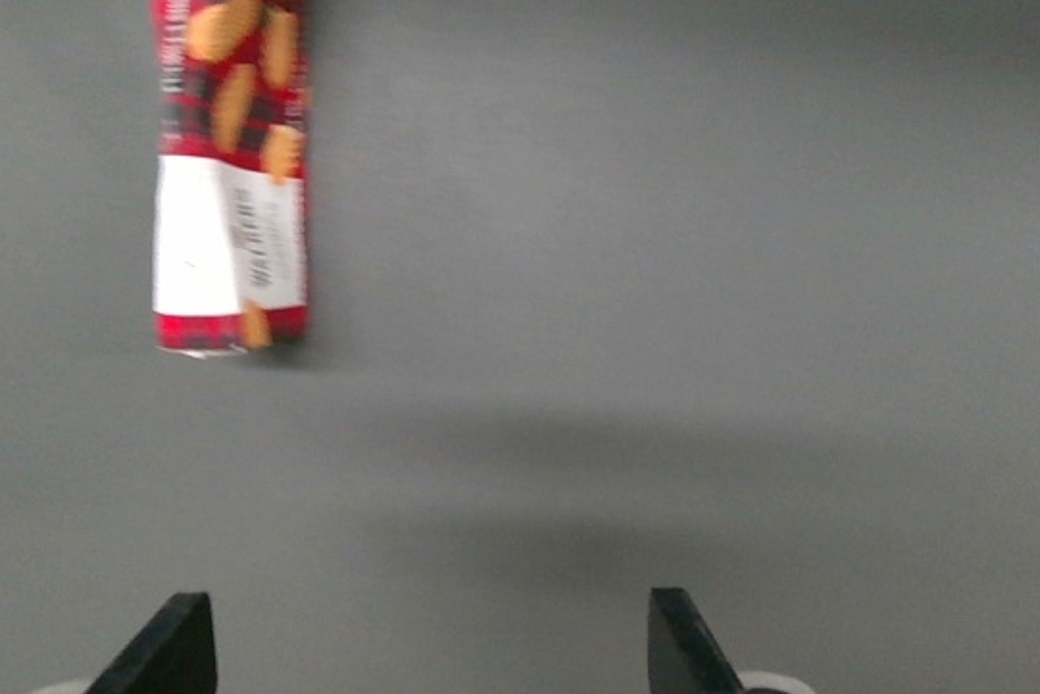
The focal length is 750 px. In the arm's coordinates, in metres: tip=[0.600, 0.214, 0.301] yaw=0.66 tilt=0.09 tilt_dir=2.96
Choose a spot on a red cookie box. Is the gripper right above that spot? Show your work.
Red cookie box: pixel (231, 116)
Where the gripper would land: (487, 396)
Gap right in the picture ≈ -0.122 m
Gap up in the picture ≈ 0.153 m
Picture right, in the arm's axes = (cos(yaw), sin(yaw)) = (cos(0.66), sin(0.66)) = (0.790, 0.613)
Picture up, in the arm's axes = (-sin(yaw), cos(yaw)) = (-0.613, 0.790)
Move = gap right × picture right + gap up × picture up = -0.122 × (0.790, 0.613) + 0.153 × (-0.613, 0.790) = (-0.190, 0.046) m
Goal = tip + move = (0.600, 0.214) + (-0.190, 0.046) = (0.410, 0.260) m
Length of the move = √((-0.190)² + 0.046²) = 0.195 m
Lined up (within 0.02 m)? 0.195 ≥ 0.02, so no
